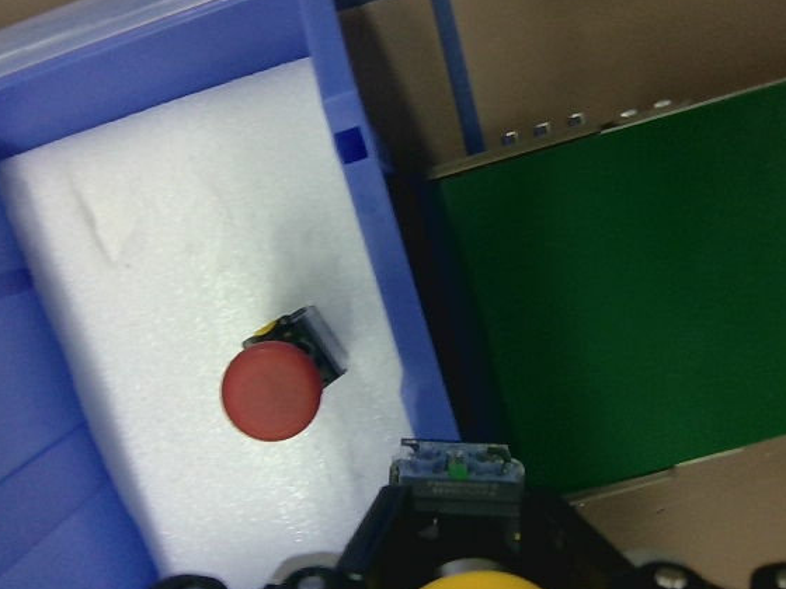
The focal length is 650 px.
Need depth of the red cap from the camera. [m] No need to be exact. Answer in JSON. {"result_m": 0.24}
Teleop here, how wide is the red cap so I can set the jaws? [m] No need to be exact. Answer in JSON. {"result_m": 0.04}
